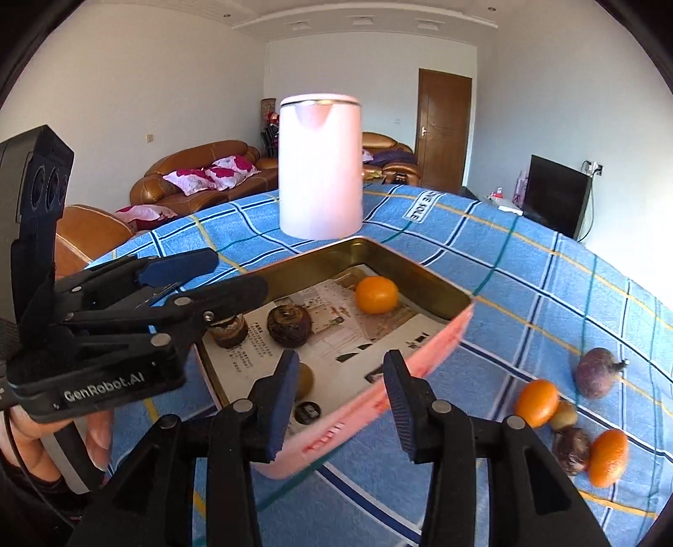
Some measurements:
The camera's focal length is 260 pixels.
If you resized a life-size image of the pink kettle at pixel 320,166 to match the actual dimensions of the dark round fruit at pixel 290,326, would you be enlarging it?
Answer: No.
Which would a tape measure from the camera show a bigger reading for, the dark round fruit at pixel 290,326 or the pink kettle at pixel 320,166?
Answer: The pink kettle.
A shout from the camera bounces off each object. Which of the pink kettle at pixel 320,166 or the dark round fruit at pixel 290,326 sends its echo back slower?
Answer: The pink kettle.
